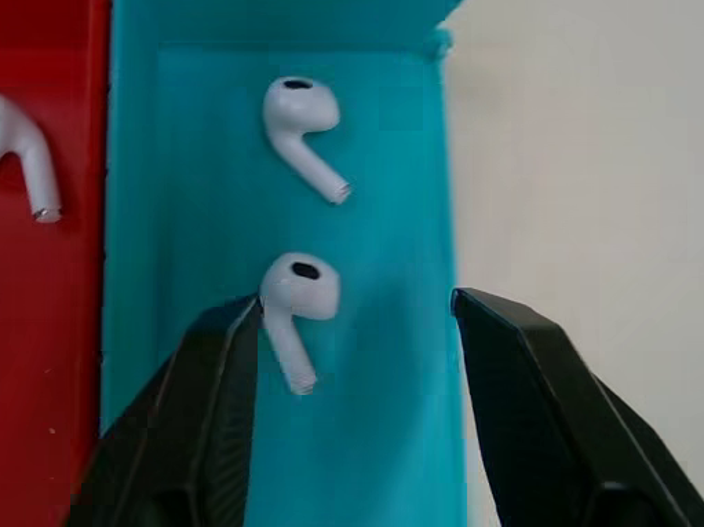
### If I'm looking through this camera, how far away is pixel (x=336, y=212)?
Roughly 161 mm.

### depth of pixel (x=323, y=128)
Roughly 159 mm.

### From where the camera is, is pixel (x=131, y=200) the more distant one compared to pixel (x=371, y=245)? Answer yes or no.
No.

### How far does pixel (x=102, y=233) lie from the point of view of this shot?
Roughly 127 mm.

